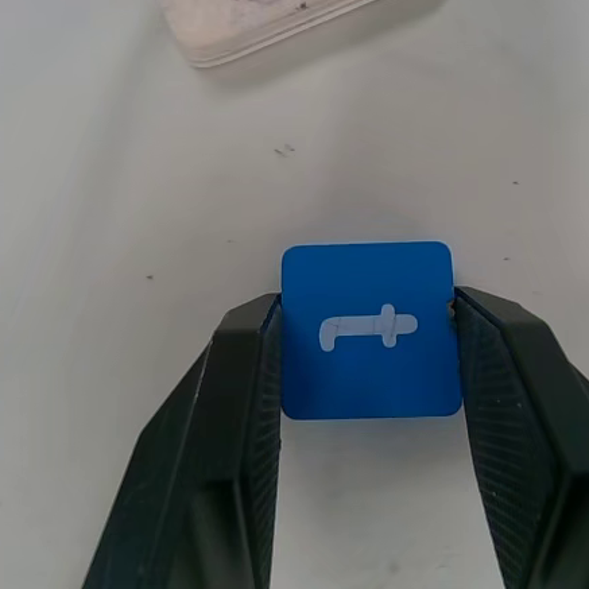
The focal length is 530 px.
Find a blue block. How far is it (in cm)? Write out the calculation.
Pixel: (368, 329)
Opposite edges: (367, 244), (372, 417)
Apparent size = √((372 − 367)² + (417 − 244)²) = 173 px
True size ≈ 3.1 cm
Depth = focal length × true size ÷ apparent size = 530 × 3.1 ÷ 173 = 9.5 cm
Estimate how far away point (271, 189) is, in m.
0.122
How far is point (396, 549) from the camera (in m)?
0.094
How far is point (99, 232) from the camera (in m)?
0.124
